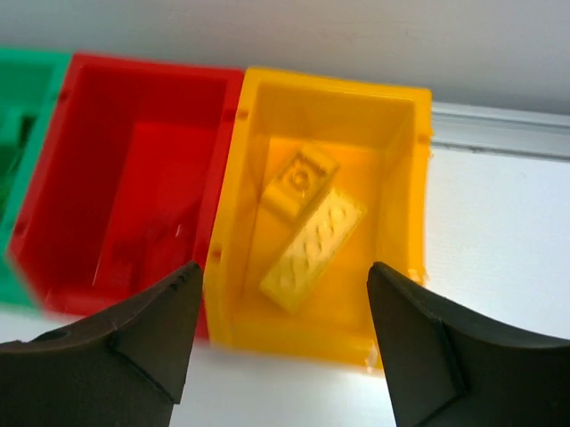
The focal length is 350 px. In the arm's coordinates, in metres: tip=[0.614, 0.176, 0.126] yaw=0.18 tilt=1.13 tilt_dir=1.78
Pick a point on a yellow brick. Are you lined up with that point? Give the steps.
Yellow brick: pixel (288, 284)
Where the gripper would land if lowered straight down: (294, 290)
Offset right in the image ≈ -0.005 m
Offset up in the image ≈ 0.005 m
Image right, in the arm's axes = (cos(yaw), sin(yaw)) = (cos(0.18), sin(0.18)) = (0.984, 0.179)
Image up, in the arm's axes = (-sin(yaw), cos(yaw)) = (-0.179, 0.984)
Move = offset right · image right + offset up · image up = -0.005 · (0.984, 0.179) + 0.005 · (-0.179, 0.984) = (-0.006, 0.004) m
New position = tip + move = (0.614, 0.176) + (-0.006, 0.004) = (0.608, 0.180) m
Length of the move = √((-0.006)² + 0.004²) = 0.007 m
Lined up (within 0.02 m)? 0.007 < 0.02, so yes
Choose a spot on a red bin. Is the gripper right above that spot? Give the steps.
Red bin: pixel (119, 208)
Where the gripper would land if lowered straight down: (294, 290)
Offset right in the image ≈ -0.144 m
Offset up in the image ≈ 0.069 m
Image right, in the arm's axes = (cos(yaw), sin(yaw)) = (cos(0.18), sin(0.18)) = (0.984, 0.179)
Image up, in the arm's axes = (-sin(yaw), cos(yaw)) = (-0.179, 0.984)
Move = offset right · image right + offset up · image up = -0.144 · (0.984, 0.179) + 0.069 · (-0.179, 0.984) = (-0.154, 0.042) m
New position = tip + move = (0.614, 0.176) + (-0.154, 0.042) = (0.460, 0.218) m
Length of the move = √((-0.154)² + 0.042²) = 0.160 m
Lined up (within 0.02 m)? 0.160 ≥ 0.02, so no
